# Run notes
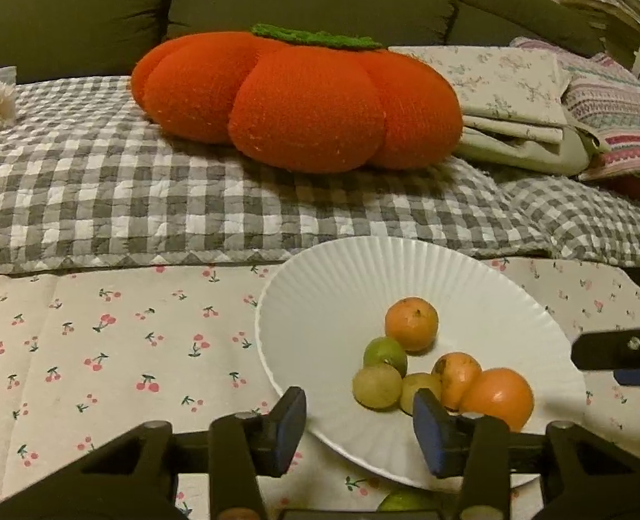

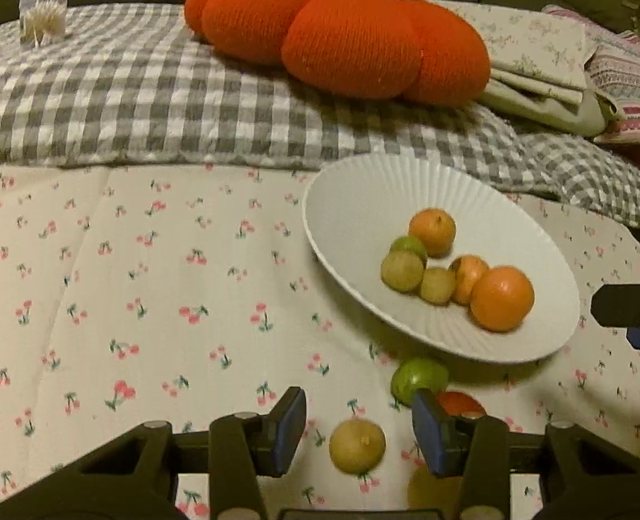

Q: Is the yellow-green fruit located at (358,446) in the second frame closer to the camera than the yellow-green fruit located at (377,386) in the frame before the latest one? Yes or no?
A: yes
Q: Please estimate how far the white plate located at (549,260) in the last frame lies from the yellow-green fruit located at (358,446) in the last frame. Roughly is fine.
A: ~226mm
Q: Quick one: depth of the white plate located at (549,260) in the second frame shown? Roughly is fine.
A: ~297mm
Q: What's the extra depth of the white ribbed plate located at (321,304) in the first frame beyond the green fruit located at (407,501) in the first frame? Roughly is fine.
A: ~105mm
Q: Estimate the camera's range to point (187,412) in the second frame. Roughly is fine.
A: ~188mm
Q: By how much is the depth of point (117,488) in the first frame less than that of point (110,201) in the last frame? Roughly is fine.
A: 230mm
